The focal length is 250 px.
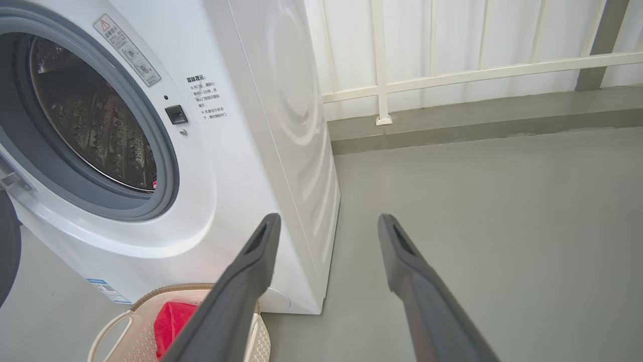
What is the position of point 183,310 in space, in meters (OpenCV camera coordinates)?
(-0.294, 0.226, 0.514)

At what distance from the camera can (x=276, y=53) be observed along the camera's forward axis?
0.38m

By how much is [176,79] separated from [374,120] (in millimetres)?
1136

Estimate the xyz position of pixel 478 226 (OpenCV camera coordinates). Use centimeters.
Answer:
(43.6, 6.4, 68.4)

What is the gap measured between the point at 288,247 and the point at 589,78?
149.2 centimetres

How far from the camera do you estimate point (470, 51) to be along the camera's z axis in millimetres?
1055

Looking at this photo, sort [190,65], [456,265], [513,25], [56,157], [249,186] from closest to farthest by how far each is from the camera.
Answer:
[190,65], [249,186], [56,157], [456,265], [513,25]

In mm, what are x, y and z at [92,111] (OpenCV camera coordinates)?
(-568, -228, 585)

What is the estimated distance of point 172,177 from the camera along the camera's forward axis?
376 millimetres

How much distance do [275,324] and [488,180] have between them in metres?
0.81

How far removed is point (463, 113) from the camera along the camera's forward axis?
1.13 m

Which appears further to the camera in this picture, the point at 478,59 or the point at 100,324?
the point at 478,59

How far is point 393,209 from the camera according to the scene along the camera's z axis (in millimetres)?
816

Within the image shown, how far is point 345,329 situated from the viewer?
53.7cm

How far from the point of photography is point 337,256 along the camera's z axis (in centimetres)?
70.3

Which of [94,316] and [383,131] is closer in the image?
[94,316]

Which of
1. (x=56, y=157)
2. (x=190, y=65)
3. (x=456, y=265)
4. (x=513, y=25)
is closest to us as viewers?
(x=190, y=65)

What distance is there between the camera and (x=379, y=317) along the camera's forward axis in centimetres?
54.2

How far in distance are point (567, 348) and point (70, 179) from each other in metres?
0.98

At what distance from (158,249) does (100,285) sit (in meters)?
0.31

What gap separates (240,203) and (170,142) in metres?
0.13

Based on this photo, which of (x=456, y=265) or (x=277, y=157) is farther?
(x=456, y=265)

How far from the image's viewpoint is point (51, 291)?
837 mm
